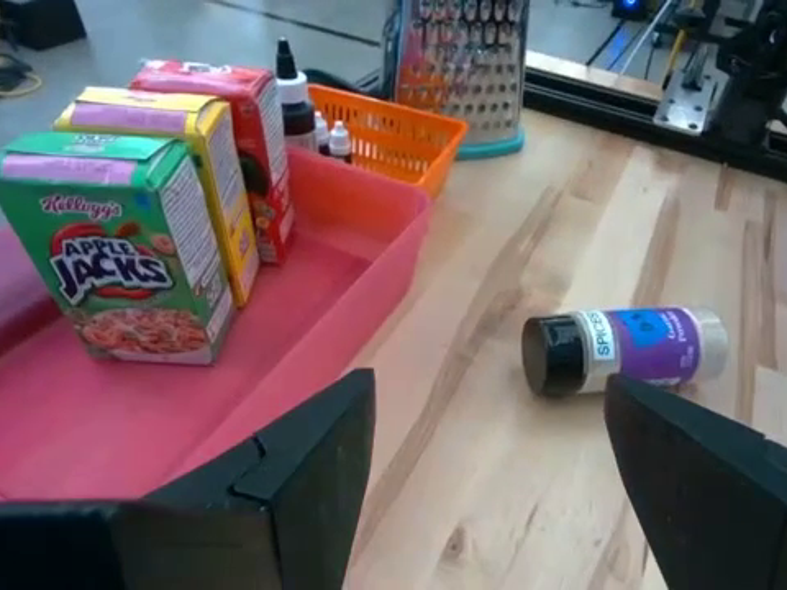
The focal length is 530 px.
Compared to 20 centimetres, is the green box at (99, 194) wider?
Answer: No.
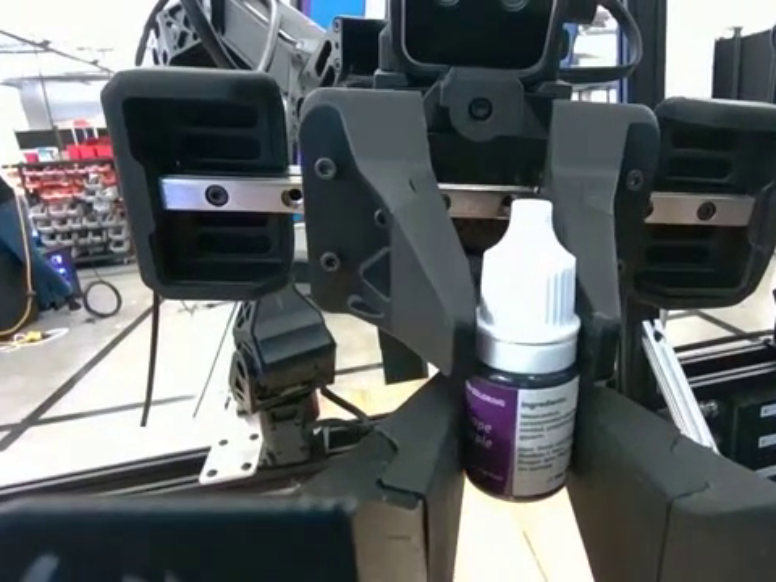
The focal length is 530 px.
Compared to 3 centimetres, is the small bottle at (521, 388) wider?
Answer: No.
